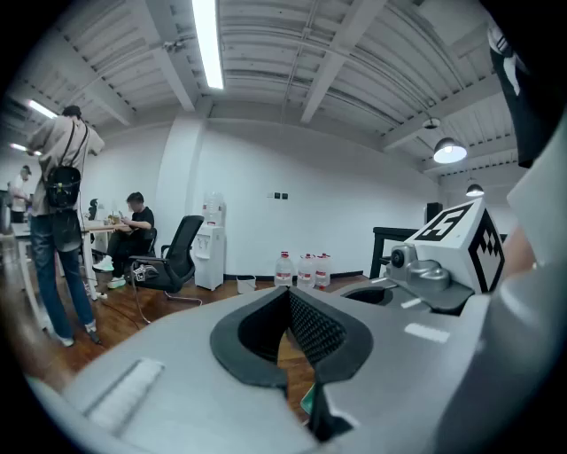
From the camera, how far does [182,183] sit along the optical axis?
1455mm

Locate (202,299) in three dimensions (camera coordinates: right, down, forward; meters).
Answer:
(-0.943, 0.847, 1.261)

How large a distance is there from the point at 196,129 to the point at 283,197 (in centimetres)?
162.4

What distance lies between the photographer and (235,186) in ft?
5.961

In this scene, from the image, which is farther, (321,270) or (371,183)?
(371,183)

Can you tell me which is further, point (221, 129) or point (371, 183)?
point (371, 183)

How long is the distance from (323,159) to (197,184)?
200.9 cm

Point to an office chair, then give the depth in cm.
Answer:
[173, 258], 80.3 cm

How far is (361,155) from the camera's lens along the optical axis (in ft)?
7.038

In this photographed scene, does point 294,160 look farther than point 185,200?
Yes

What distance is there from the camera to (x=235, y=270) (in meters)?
1.863

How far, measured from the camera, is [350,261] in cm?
220.7

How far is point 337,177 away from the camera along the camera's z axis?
2.090 metres

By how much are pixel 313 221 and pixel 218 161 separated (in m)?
1.694

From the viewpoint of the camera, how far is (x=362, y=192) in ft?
7.167

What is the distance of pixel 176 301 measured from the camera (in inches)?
43.11

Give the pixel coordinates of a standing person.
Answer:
(58, 205)

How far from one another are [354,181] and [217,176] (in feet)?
7.365

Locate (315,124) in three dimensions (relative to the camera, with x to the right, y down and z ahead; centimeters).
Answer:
(51.8, -171.6, 194.1)
